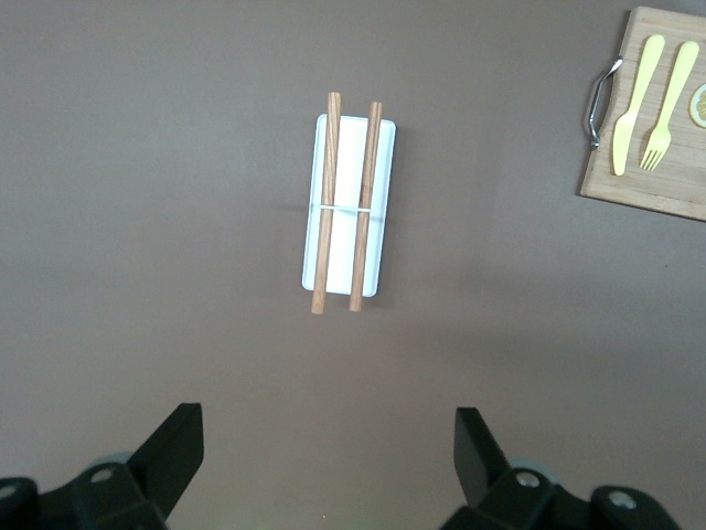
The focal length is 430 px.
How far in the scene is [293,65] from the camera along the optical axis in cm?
57.1

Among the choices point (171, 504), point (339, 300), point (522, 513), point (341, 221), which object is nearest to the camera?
point (522, 513)

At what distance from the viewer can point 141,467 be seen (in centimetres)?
11.5

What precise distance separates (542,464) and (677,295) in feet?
1.02

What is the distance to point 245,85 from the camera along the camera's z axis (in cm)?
57.7

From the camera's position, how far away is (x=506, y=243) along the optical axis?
59.4 cm

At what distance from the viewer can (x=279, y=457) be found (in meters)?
0.65

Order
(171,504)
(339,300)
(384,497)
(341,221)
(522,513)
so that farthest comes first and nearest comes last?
1. (384,497)
2. (339,300)
3. (341,221)
4. (171,504)
5. (522,513)

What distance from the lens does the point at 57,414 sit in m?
0.65

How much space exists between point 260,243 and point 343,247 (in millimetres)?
127

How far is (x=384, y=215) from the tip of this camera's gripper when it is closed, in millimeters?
446

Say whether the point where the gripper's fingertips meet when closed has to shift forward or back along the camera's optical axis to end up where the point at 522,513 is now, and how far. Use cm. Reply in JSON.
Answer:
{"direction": "back", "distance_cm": 6.9}

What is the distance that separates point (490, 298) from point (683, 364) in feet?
0.97

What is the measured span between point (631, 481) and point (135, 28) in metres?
0.96

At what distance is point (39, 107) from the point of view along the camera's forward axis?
59.0 centimetres

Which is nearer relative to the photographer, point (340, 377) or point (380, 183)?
point (380, 183)

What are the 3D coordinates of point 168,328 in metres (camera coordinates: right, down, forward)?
(-0.278, 0.087, 0.629)

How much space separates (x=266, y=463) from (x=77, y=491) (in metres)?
0.61

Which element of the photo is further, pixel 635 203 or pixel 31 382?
pixel 31 382

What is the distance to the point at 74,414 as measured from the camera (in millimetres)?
653

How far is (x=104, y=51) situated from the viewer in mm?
577

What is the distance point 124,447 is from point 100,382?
0.11m

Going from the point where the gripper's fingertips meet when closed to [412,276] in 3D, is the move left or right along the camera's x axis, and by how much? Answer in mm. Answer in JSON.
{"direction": "right", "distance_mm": 89}

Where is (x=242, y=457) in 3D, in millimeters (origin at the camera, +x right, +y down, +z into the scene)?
(-176, 289, 653)

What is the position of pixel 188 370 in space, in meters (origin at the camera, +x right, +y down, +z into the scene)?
(-0.252, 0.150, 0.637)

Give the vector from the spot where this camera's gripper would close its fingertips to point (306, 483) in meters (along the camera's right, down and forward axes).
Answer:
(-0.067, 0.266, 0.491)

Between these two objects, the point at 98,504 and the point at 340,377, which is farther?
the point at 340,377
